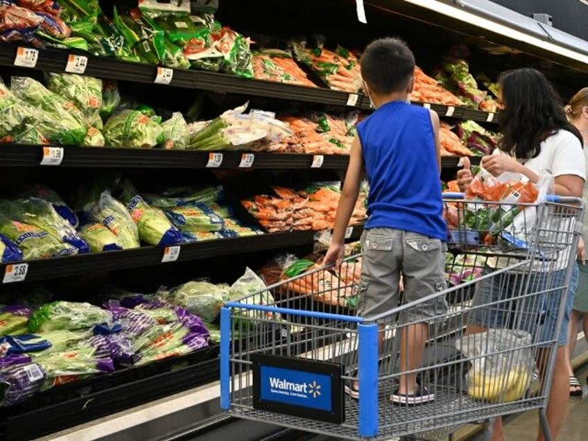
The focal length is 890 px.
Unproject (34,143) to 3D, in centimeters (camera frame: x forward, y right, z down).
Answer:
(291, -84, -25)

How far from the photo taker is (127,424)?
3.04 meters

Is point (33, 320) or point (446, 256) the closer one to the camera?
point (33, 320)

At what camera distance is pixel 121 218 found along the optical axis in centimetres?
348

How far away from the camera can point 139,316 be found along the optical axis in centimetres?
336

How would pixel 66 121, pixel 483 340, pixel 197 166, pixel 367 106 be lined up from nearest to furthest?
pixel 483 340, pixel 66 121, pixel 197 166, pixel 367 106

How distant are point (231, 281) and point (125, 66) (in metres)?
1.59

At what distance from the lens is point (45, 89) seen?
3143 mm

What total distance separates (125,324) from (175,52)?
1.12m

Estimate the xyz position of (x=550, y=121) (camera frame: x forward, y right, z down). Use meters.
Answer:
(3.21, 0.92, -0.35)

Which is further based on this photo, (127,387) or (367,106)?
(367,106)

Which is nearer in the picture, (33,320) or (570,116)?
(33,320)

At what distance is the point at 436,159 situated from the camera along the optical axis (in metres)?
2.64

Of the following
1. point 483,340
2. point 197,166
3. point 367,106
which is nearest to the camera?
point 483,340

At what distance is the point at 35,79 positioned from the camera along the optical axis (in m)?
3.27

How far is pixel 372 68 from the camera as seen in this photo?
259cm

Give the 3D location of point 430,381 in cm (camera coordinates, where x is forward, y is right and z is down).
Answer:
(273, 42, 49)

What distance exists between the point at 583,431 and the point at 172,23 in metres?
2.56

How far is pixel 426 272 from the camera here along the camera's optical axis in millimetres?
2561

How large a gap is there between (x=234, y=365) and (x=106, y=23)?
5.67ft

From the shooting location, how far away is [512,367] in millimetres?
2488

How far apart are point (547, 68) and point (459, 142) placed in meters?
1.92

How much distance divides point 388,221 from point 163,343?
1.22 meters
